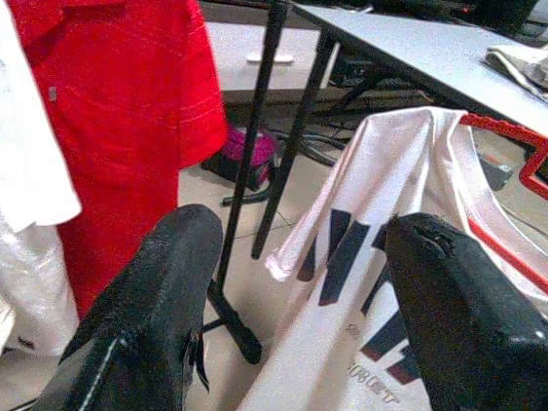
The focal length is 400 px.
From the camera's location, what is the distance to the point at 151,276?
6.9 cm

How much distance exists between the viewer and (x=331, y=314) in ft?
1.348

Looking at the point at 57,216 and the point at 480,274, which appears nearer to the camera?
the point at 480,274

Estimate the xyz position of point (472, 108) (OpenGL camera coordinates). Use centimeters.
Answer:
(27.0, 13.2, -53.7)

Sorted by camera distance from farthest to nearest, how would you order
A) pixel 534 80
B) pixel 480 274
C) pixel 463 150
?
pixel 534 80, pixel 463 150, pixel 480 274

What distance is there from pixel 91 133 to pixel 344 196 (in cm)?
32.1

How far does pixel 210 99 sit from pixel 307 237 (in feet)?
0.635

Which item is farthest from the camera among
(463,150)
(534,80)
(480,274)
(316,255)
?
(534,80)

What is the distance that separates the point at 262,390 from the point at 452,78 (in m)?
0.521

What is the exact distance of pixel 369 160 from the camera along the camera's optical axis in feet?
1.181

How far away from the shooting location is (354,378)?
39.9 centimetres

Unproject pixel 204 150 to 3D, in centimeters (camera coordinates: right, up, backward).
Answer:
(-8.5, 6.7, -48.4)

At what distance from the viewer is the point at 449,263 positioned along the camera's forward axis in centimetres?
7.3

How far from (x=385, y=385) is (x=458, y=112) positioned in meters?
0.260

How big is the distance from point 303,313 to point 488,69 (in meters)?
0.588

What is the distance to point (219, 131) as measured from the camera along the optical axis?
0.487 meters

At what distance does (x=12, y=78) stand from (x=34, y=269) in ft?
0.826

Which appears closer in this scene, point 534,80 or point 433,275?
point 433,275

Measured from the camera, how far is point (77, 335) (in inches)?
2.46

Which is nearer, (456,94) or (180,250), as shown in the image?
(180,250)

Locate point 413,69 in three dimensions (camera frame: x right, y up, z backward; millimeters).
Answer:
(212, 207, -600)

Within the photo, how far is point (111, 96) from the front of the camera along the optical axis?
45.5cm

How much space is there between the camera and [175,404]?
2.83 inches
